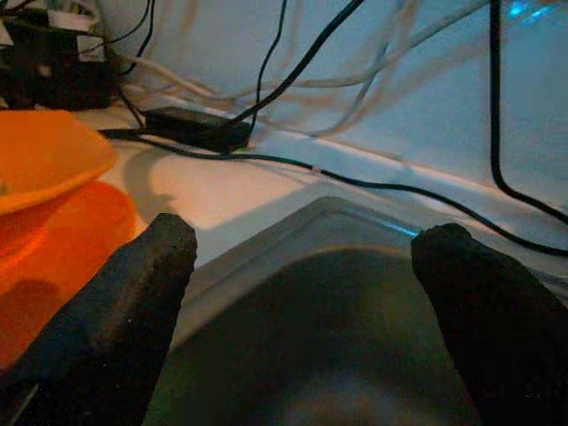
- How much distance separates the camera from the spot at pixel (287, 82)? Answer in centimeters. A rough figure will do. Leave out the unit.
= 33
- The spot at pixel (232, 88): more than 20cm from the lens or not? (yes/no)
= yes
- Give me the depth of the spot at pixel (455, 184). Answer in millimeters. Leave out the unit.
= 347
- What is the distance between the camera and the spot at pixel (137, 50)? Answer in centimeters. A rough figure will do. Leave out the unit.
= 53
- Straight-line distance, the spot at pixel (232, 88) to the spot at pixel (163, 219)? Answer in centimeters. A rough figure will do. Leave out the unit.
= 39
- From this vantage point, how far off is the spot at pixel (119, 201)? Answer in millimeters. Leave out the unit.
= 255
